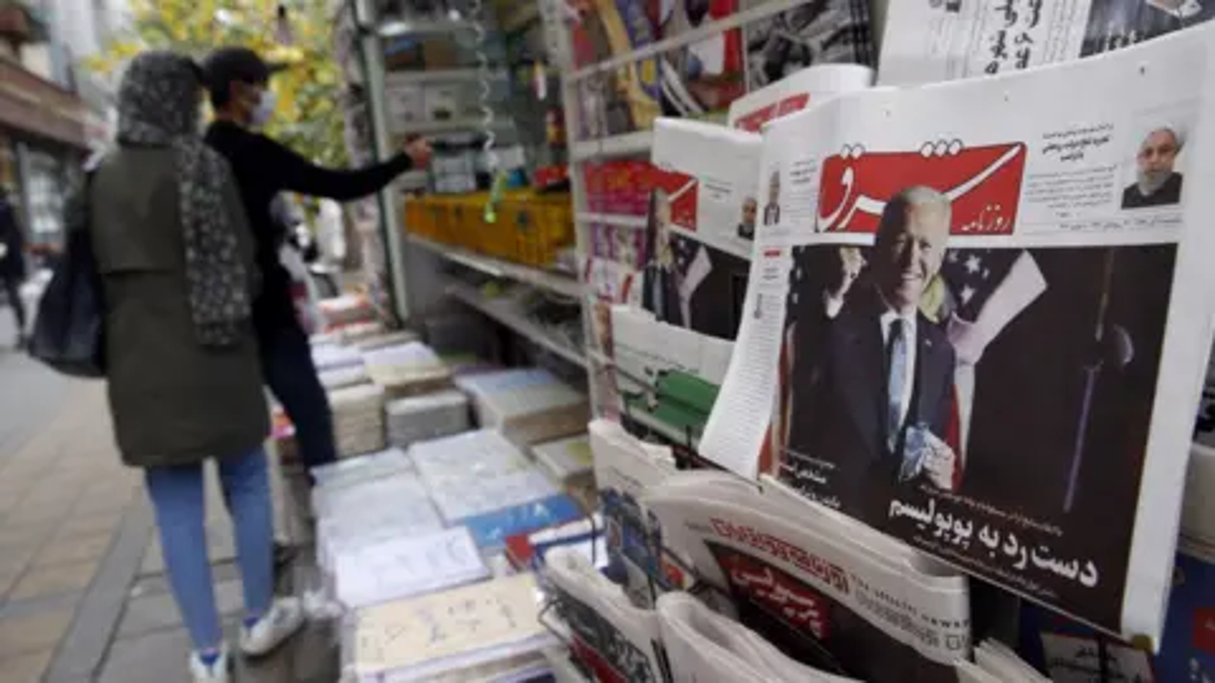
From the black handbag near (72, 304) to the folded newspaper near (699, 226) it is 1.6 meters.
Seen from the camera, the pedestrian near (259, 196) lies at a depth of 3.3 meters.
Measured across, the pedestrian near (259, 196) comes to 0.5 meters.
The folded newspaper near (699, 226) lies at roughly 1.8 meters from the camera.
